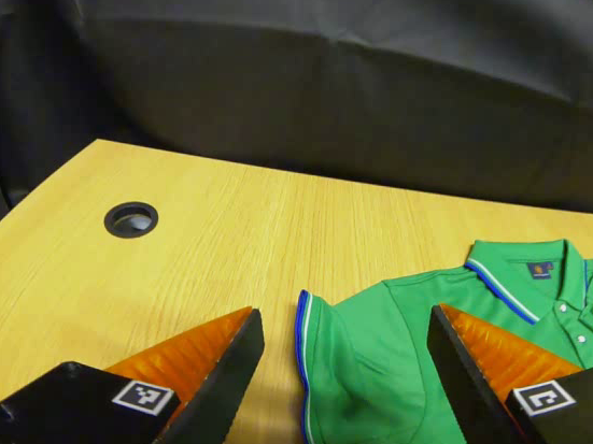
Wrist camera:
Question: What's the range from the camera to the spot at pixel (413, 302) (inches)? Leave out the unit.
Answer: 10.2

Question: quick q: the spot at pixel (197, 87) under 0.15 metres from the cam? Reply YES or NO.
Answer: NO

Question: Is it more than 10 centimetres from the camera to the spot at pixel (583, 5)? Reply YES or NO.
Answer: YES

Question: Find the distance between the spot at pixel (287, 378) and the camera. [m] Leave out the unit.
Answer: 0.199

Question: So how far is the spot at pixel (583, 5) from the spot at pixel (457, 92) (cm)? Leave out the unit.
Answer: 21.2

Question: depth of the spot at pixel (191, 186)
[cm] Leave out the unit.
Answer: 35.0

